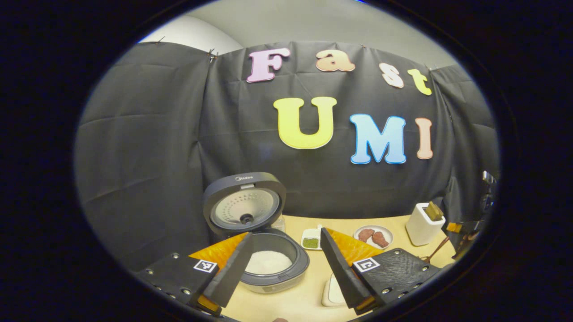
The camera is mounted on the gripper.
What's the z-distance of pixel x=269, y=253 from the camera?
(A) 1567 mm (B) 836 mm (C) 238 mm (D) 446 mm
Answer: (D) 446 mm
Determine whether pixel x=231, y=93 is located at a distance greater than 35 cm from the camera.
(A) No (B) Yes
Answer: (B) Yes
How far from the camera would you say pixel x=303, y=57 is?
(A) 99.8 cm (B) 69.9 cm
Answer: (B) 69.9 cm
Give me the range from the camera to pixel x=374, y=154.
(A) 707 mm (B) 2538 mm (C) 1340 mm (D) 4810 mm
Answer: (A) 707 mm
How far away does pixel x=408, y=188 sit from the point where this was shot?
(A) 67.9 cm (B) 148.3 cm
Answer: (A) 67.9 cm
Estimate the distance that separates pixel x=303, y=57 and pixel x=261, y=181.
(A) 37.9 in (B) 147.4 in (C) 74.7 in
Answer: (A) 37.9 in
